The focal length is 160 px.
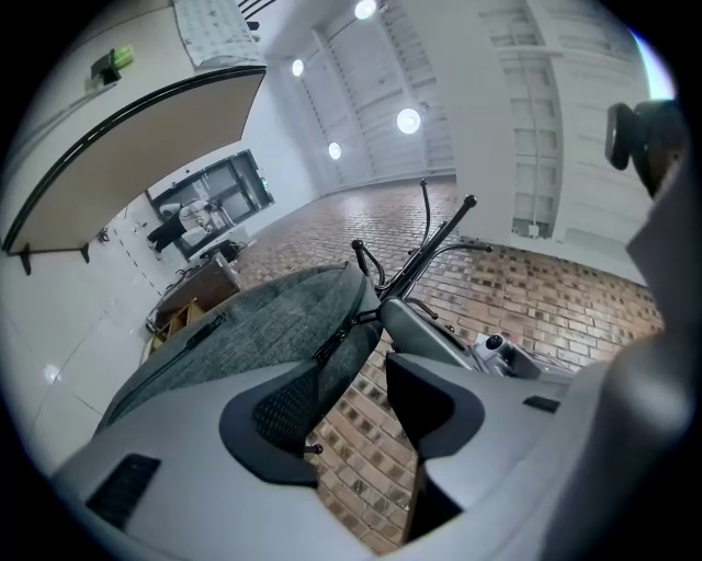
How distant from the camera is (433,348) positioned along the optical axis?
0.349ft

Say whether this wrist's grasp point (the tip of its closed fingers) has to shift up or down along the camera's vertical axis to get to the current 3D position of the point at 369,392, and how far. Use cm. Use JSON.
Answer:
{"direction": "down", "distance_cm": 41.7}

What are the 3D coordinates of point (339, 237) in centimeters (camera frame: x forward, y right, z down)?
(189.1, -14.3, -46.1)

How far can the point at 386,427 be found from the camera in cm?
45.7

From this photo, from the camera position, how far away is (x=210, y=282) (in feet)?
3.959

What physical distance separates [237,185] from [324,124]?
328.7 centimetres

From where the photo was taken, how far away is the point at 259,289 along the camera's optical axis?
0.147 meters

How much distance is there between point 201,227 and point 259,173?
201.1 centimetres

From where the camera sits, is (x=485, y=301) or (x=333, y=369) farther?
(x=485, y=301)

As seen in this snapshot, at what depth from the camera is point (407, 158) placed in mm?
3492

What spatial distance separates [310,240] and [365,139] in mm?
3839

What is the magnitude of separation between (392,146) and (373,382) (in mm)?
4879

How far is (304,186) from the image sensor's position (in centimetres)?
450.4

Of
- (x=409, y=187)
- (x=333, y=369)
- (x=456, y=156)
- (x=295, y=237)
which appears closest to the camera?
(x=333, y=369)

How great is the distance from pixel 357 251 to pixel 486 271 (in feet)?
3.143

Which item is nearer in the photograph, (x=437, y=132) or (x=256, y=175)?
(x=437, y=132)

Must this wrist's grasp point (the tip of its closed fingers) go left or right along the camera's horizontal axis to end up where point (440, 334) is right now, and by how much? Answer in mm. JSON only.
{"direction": "right", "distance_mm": 62}

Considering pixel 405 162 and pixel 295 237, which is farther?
pixel 405 162

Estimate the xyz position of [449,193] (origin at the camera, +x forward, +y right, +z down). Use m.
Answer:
(2.037, 1.404, -1.204)

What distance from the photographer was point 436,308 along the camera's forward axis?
2.564 feet

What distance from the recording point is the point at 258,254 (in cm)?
242.0

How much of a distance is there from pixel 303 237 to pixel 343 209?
96.2 centimetres

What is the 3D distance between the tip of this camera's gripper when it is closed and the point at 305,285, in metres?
0.072

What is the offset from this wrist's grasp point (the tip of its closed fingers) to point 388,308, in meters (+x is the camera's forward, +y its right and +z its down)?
(0.025, 0.023, -0.027)

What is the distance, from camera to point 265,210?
4005mm

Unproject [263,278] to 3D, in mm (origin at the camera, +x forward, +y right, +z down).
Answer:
(1693, -966, 25)

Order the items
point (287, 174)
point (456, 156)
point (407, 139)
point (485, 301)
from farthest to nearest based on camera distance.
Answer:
point (287, 174) > point (407, 139) > point (456, 156) > point (485, 301)
